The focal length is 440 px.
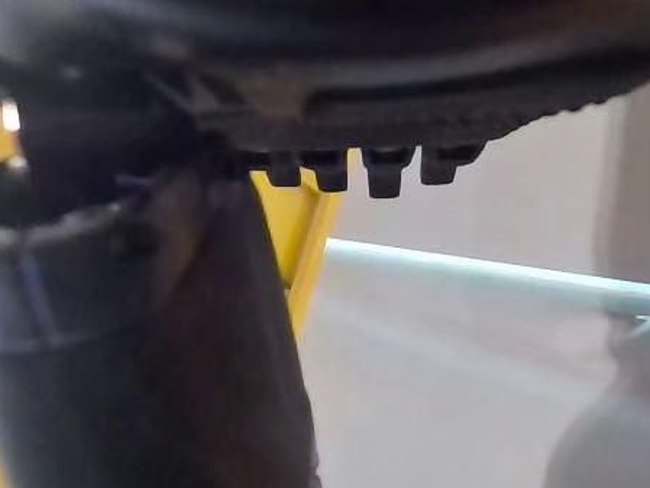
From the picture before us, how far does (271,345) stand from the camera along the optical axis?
0.239ft

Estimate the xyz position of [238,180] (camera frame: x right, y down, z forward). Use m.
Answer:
(-0.013, -0.010, 0.065)

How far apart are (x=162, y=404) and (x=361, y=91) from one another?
47 millimetres

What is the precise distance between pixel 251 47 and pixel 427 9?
21 millimetres

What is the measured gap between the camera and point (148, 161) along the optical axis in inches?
2.22

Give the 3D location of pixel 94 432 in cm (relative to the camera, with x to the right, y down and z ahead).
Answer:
(-2.8, 2.3, 5.3)

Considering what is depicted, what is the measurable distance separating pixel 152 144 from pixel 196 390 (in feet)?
0.109

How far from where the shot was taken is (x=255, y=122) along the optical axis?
0.201 feet

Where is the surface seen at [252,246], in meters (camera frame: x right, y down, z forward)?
(-0.011, 0.000, 0.068)

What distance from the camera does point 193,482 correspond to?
0.207 feet

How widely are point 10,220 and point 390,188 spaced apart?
0.094 m

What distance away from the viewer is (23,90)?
53 millimetres

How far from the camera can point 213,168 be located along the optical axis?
2.41 inches

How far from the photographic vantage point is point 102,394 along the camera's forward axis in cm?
5.2

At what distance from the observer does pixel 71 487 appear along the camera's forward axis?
0.184 ft

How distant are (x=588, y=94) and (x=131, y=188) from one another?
62 millimetres

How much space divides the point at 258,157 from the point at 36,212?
44 mm

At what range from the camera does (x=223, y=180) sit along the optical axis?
6.3cm
